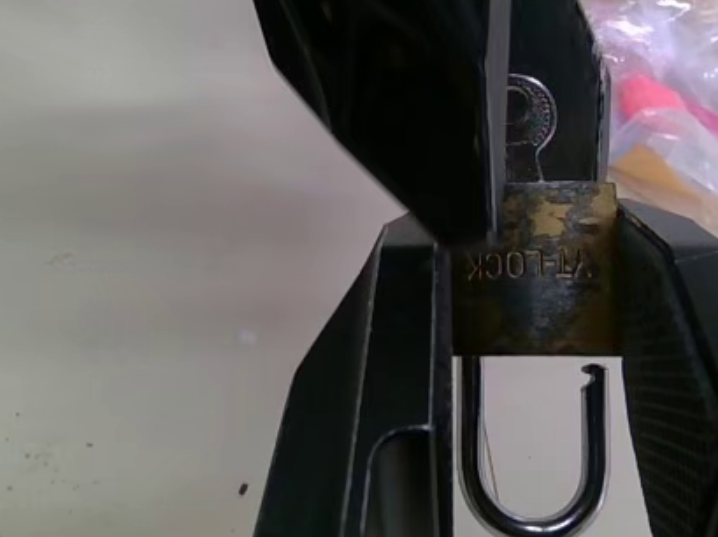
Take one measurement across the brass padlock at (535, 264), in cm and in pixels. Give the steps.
Physical size ~ 2.3 cm
Edges: (535, 183), (535, 355)
Size in pixels = 355 - 183 = 172 px
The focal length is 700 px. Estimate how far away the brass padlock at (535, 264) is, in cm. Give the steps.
Distance = focal length * physical size / size in pixels = 700 * 2.3 / 172 = 9.4 cm
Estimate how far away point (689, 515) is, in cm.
6.4
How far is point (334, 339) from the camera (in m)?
0.069
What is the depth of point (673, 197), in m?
0.390
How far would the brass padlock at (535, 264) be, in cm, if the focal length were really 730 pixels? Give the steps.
Distance = focal length * physical size / size in pixels = 730 * 2.3 / 172 = 9.8 cm
